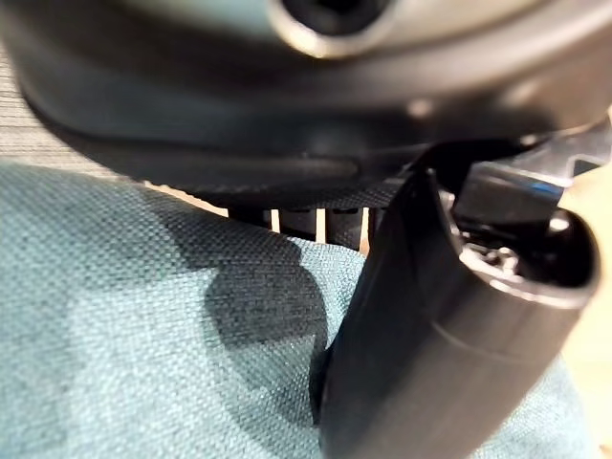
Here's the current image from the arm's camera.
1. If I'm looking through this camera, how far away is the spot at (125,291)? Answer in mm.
70
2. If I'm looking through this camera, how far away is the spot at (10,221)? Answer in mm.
66
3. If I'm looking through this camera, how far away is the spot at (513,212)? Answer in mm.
56
